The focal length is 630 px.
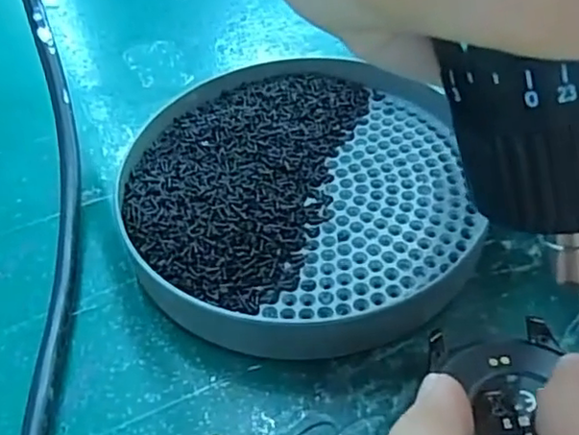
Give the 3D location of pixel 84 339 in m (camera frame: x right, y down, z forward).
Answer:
(-0.059, 0.035, 0.180)

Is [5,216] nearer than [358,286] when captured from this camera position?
No

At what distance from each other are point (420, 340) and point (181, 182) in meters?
0.086

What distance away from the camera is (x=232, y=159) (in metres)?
0.206

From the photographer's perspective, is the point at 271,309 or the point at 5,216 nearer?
the point at 271,309

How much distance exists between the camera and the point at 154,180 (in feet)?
0.658

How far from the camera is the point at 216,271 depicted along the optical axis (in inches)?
6.99

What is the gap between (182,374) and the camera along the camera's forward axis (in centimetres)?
17.0

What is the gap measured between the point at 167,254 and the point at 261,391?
0.151 feet

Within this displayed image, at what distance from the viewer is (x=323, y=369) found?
6.64 inches

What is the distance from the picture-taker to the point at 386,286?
0.580 feet

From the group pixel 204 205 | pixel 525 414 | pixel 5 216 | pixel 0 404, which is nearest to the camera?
pixel 525 414

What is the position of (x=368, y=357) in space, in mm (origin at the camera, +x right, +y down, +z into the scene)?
(21, 37, 170)

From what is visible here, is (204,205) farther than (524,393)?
Yes

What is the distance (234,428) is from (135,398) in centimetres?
2.8

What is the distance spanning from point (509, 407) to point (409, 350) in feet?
0.101

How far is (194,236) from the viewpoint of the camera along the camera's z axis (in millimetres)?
182

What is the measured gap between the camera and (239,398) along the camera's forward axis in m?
0.165

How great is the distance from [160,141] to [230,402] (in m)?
0.096

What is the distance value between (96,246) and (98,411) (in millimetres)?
58

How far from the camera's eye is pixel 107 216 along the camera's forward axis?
0.211 meters

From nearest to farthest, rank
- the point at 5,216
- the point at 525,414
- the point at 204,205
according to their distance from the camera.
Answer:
the point at 525,414 → the point at 204,205 → the point at 5,216

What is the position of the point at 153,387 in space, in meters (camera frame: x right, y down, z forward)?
(-0.036, 0.045, 0.168)
